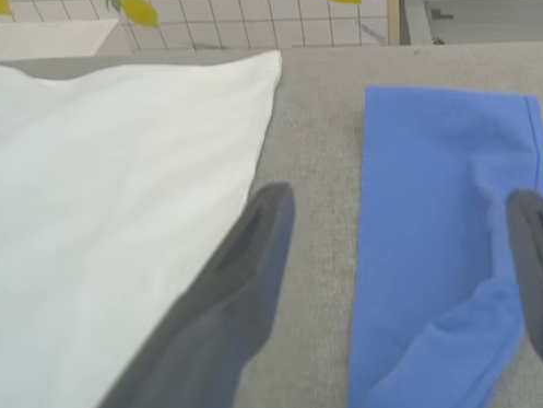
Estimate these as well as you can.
camera depth of the surface at (209,324) ... 3 inches.
depth margin the surface at (207,14) over the surface at (369,377) ... 28 inches.
the surface at (541,307) distance from viewpoint ... 3 inches.
depth diff the surface at (269,48) - the surface at (456,327) ... 30 inches.
the surface at (269,48) ↔ the surface at (456,327) distance ... 32 inches.
d(the surface at (541,307), the surface at (209,324)) ... 2 inches.
